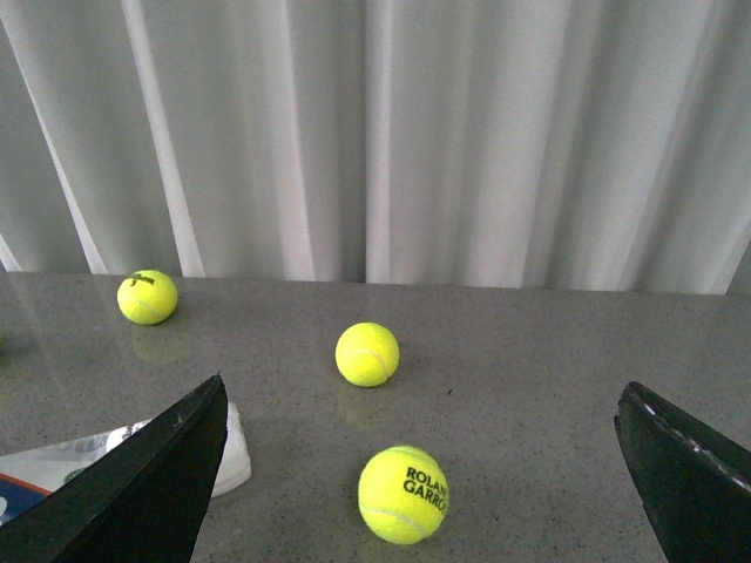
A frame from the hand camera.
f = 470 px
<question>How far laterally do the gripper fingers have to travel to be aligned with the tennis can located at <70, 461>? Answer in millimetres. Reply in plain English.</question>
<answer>Centering the tool tip on the tennis can located at <70, 461> calls for a sideways translation of 250 millimetres to the left.</answer>
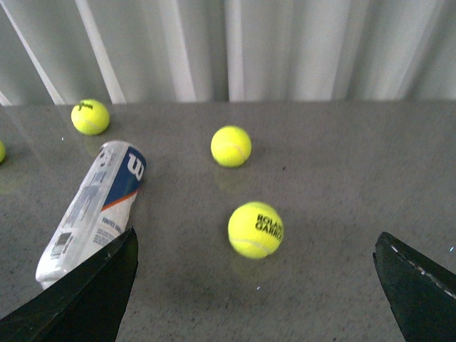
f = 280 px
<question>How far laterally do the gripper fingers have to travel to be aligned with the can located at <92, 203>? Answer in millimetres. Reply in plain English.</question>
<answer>Centering the tool tip on the can located at <92, 203> calls for a sideways translation of 175 millimetres to the left.</answer>
